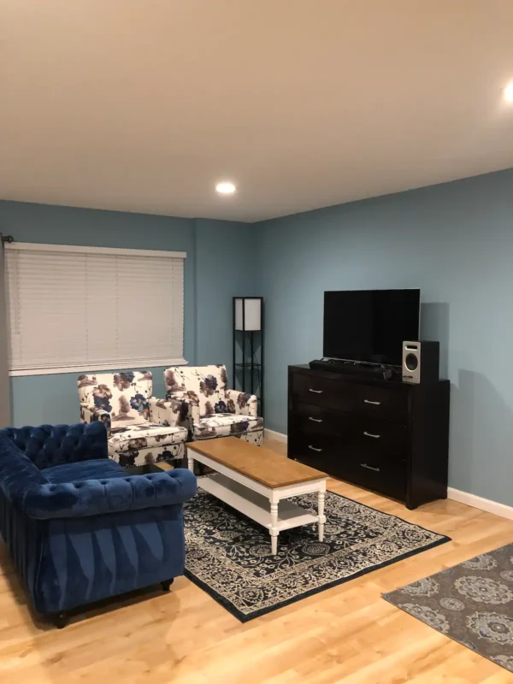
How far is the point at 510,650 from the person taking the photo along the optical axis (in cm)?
247

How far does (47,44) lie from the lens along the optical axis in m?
2.08

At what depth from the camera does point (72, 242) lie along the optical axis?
5465mm

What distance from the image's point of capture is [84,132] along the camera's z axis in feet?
10.2

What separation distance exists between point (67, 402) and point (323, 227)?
313 cm

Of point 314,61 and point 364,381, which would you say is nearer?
point 314,61

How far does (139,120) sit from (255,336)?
3845mm

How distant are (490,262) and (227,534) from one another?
2677mm

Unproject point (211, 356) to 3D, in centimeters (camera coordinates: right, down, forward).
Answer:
(-52, 17, 636)

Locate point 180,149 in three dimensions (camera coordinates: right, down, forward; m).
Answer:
(-0.47, -1.21, 3.45)

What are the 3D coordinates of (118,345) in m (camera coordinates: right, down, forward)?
(-1.46, 0.04, 5.83)

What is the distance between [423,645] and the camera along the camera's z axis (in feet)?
8.20

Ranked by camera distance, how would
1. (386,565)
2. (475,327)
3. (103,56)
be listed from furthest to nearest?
1. (475,327)
2. (386,565)
3. (103,56)

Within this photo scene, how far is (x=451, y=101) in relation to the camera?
104 inches

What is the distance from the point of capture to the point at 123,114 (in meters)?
2.85

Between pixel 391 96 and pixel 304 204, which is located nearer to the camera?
pixel 391 96

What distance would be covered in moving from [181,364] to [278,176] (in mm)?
2771

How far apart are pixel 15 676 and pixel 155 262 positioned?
4.33 metres

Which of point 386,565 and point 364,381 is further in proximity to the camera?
point 364,381

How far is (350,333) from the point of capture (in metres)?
4.95

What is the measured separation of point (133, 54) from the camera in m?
2.16

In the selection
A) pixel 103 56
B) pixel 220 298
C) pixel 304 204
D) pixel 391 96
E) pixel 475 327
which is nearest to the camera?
pixel 103 56

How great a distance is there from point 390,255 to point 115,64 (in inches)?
124
